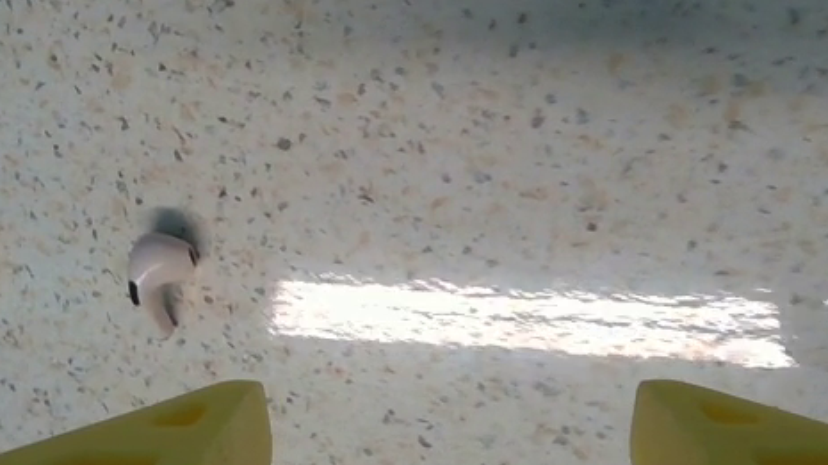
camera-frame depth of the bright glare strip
I'd say 6.6 in.
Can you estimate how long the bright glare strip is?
My estimate is 4.9 in.
